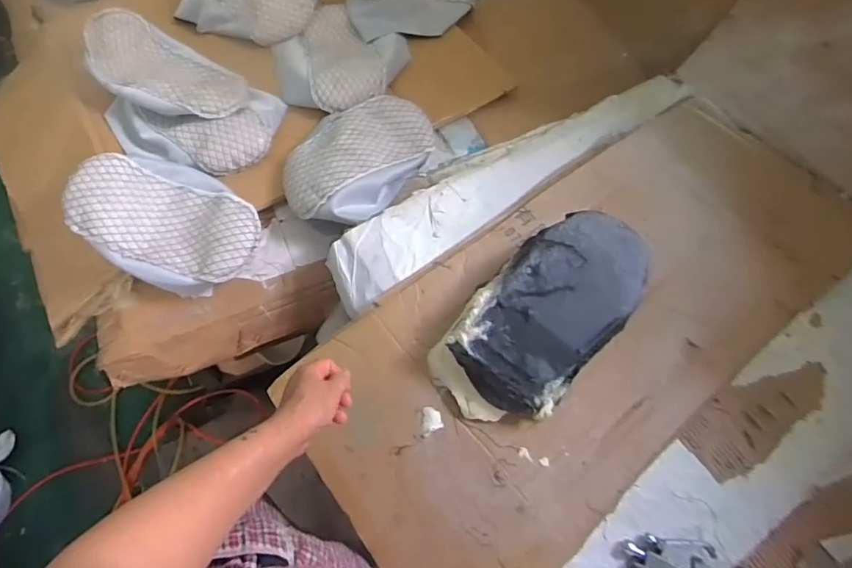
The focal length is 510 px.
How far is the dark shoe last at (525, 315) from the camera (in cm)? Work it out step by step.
Edges: (627, 224), (463, 417)
True size ≈ 33.7 cm
Apparent size = √((627 − 463)² + (417 − 224)²) = 253 px
Depth = focal length × true size / apparent size = 510 × 33.7 / 253 = 67.9 cm
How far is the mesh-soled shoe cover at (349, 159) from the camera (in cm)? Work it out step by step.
Edges: (412, 102), (301, 218)
True size ≈ 28.2 cm
Apparent size = √((412 − 301)² + (218 − 102)²) = 161 px
Depth = focal length × true size / apparent size = 510 × 28.2 / 161 = 89.3 cm
